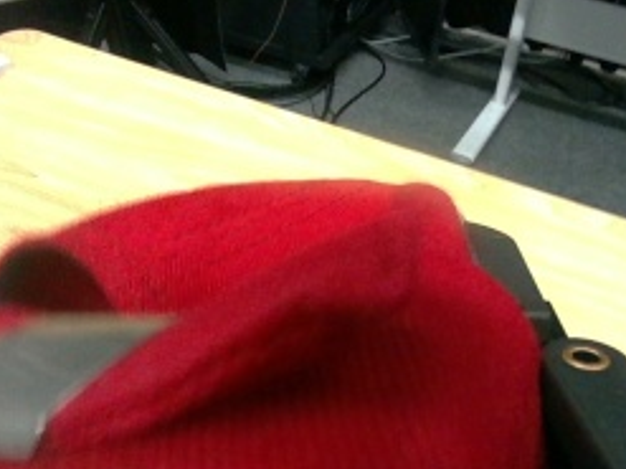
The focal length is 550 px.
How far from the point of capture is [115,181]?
0.492 metres

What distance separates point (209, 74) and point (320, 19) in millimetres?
377

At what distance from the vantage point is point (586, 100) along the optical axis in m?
1.799

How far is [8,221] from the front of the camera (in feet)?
1.493

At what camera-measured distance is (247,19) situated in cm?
169.7

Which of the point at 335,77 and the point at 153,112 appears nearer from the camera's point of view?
the point at 153,112

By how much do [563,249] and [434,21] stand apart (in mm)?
1455

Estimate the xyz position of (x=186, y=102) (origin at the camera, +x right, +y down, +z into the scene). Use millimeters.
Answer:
(-125, -133, 587)

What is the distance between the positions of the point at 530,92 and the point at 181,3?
1.140 m

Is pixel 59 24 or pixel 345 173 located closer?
pixel 345 173

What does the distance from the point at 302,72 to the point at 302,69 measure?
0.021 m

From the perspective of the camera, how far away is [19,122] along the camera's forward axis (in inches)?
21.89

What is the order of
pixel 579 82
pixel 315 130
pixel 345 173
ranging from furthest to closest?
1. pixel 579 82
2. pixel 315 130
3. pixel 345 173

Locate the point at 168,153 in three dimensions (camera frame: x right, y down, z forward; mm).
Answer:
(-126, -72, 521)

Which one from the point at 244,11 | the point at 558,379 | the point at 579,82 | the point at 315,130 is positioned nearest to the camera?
the point at 558,379

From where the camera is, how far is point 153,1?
1.615 meters

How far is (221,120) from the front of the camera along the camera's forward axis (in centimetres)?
56.1

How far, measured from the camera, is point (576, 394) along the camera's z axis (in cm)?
6.1

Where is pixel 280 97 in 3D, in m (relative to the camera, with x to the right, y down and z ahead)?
(-0.096, -0.431, 1.783)

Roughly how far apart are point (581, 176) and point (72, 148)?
4.499ft

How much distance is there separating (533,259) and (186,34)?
1460 millimetres

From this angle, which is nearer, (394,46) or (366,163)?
(366,163)

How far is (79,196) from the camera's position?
0.478 metres
